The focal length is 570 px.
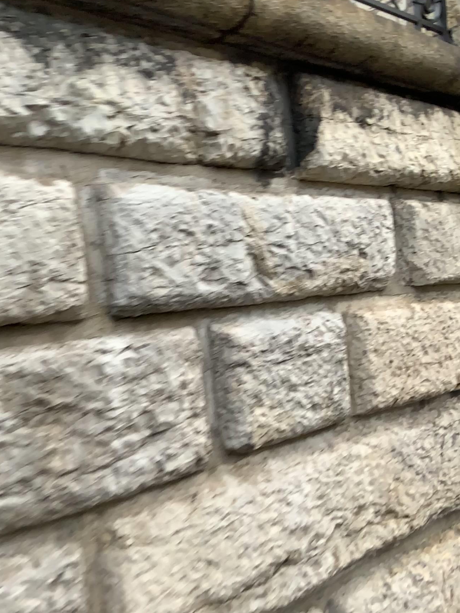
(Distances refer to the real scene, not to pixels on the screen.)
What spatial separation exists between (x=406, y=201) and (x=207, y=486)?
146 centimetres

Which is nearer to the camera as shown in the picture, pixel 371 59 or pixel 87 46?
pixel 87 46

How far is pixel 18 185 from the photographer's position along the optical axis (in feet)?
4.29

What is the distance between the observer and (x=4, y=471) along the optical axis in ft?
4.04

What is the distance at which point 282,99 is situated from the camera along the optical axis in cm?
190

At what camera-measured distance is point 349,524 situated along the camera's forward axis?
1915mm

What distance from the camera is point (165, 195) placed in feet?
5.13

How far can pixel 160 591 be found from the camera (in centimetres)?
146

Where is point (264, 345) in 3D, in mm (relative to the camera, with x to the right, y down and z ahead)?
(103, 117, 1716)

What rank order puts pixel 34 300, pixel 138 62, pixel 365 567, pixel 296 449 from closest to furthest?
pixel 34 300, pixel 138 62, pixel 296 449, pixel 365 567

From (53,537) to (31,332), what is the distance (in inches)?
19.0

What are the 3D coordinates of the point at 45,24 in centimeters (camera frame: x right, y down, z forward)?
(-45, -69, 136)

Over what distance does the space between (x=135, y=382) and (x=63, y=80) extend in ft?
2.55

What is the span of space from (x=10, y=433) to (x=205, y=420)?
0.54 m

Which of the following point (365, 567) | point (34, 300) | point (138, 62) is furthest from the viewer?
point (365, 567)

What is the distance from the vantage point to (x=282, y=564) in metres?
1.71

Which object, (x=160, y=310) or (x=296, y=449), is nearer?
(x=160, y=310)

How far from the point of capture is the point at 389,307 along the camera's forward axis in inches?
85.4

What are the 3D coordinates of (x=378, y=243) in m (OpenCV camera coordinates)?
(0.57, -0.24, 2.16)

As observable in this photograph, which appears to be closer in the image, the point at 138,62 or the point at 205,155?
the point at 138,62

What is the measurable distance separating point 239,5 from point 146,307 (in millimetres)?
935

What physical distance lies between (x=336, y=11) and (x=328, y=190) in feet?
2.01

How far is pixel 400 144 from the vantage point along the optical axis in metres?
2.28
